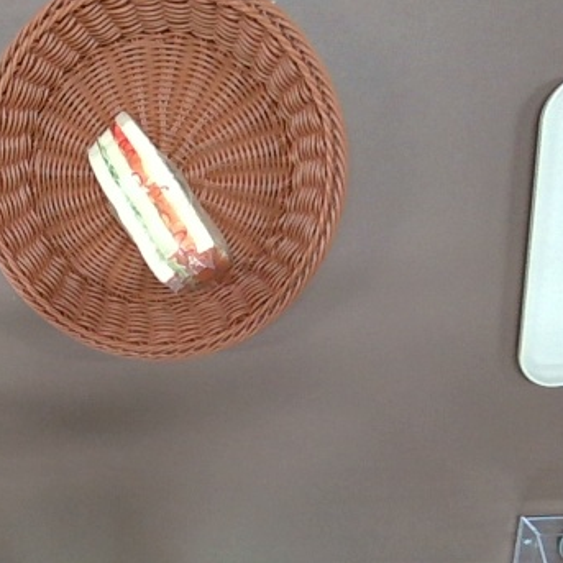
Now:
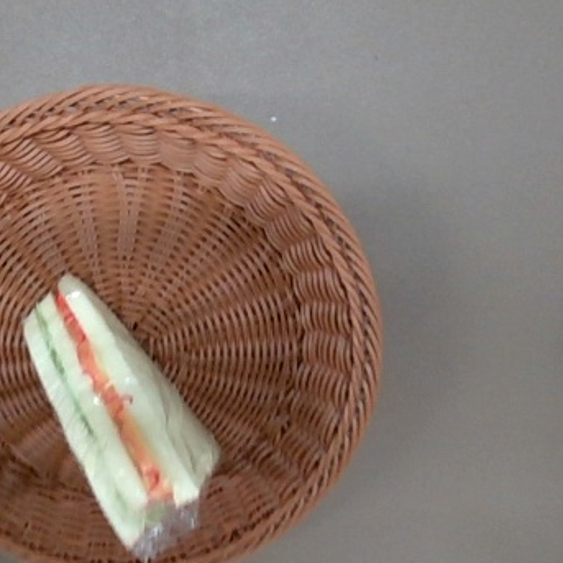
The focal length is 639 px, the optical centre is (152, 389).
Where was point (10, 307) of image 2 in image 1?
[78, 143]
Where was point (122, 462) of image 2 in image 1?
[159, 227]
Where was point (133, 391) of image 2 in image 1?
[168, 184]
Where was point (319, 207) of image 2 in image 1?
[302, 53]
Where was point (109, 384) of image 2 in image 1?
[151, 180]
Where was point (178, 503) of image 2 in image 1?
[199, 252]
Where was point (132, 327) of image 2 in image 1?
[167, 155]
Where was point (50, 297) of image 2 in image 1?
[108, 131]
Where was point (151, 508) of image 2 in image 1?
[180, 256]
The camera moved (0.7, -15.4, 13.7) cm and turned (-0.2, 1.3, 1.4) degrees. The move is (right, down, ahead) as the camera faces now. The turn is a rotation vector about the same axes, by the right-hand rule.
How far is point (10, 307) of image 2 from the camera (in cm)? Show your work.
Same point in image 1: (78, 143)
Lens distortion: small
Without the rotation = (78, 143) rotated by (0.2, -1.3, -1.4) degrees = (57, 142)
Shift in y = 142 − 307 = -165 px
Pixels from centre = 142 − 389 = -247 px
Depth = (focal length × move down − pixels from centre × move ahead) ÷ shift = (639 × (-15.4) − (-247) × 13.7) ÷ (-165) = (-9840.6 − (-3383.9)) ÷ (-165) = -6456.7 ÷ (-165) = 39.1 cm
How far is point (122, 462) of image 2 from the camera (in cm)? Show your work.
Same point in image 1: (159, 227)
Lens distortion: small
Without the rotation = (159, 227) rotated by (0.2, -1.3, -1.4) degrees = (141, 225)
Shift in y = 225 − 462 = -237 px
Pixels from centre = 225 − 389 = -164 px
Depth = (focal length × move down − pixels from centre × move ahead) ÷ shift = (639 × (-15.4) − (-164) × 13.7) ÷ (-237) = (-9840.6 − (-2246.8)) ÷ (-237) = -7593.8 ÷ (-237) = 32.0 cm
